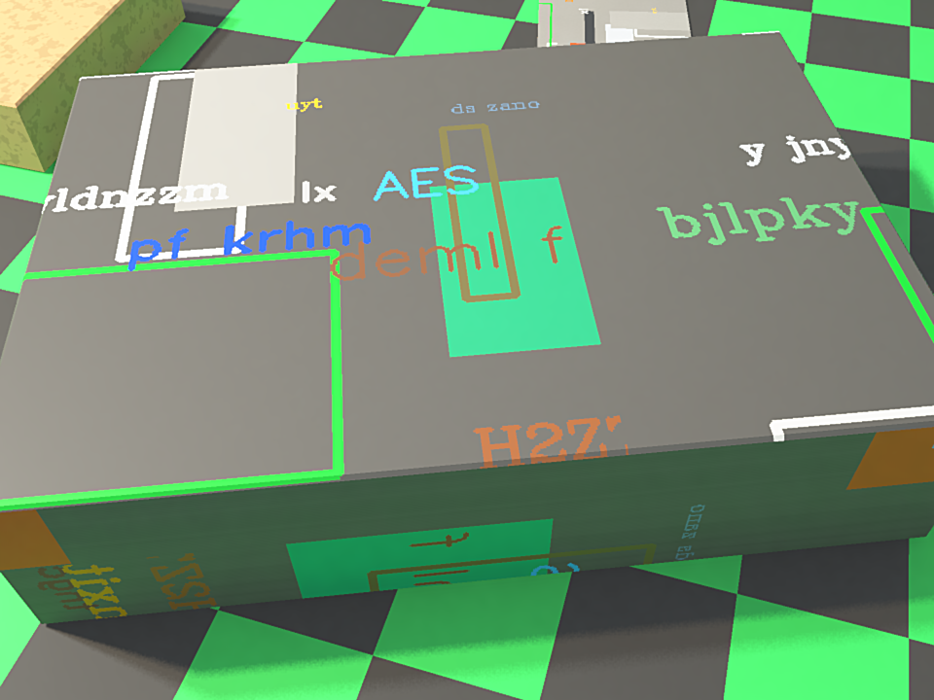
The z-distance from the camera to the box seen at (x=454, y=329) is 19 centimetres.
The z-distance from the camera to point (x=725, y=218) is 21 centimetres.
The distance between the lens and point (x=900, y=550) is 21 centimetres.
Along the camera's viewing axis, point (x=863, y=476) is 19 centimetres out.
A straight line from the box seen at (x=454, y=329) to point (x=900, y=550) would be 11 centimetres long.
